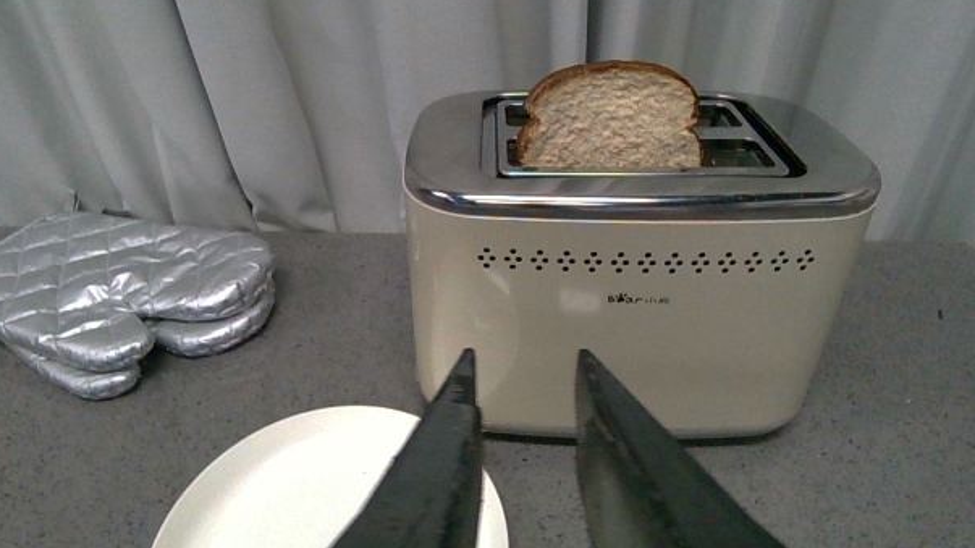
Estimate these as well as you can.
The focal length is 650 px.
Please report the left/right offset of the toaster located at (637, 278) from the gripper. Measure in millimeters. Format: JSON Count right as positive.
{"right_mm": 82}

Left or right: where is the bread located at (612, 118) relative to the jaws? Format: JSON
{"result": "right"}

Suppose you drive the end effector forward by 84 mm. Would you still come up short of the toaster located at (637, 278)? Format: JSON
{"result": true}

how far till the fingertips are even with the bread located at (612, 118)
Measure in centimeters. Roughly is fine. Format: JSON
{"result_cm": 25}

